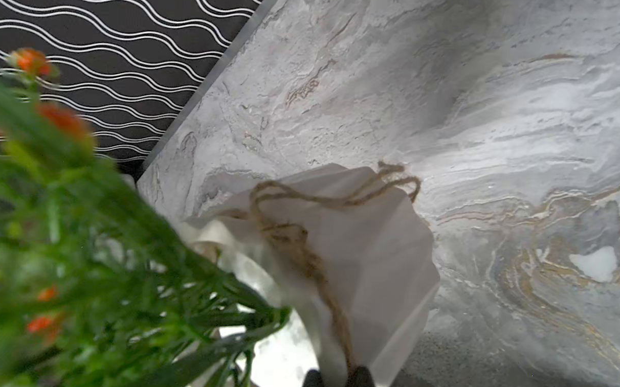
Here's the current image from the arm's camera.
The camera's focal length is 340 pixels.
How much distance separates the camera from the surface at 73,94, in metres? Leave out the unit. 0.490
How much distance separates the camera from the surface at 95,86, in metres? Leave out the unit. 0.484
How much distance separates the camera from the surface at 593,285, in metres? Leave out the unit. 0.181
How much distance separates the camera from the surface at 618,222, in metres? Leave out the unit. 0.171
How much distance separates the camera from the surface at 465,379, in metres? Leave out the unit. 0.239
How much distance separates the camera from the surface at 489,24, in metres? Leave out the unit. 0.215
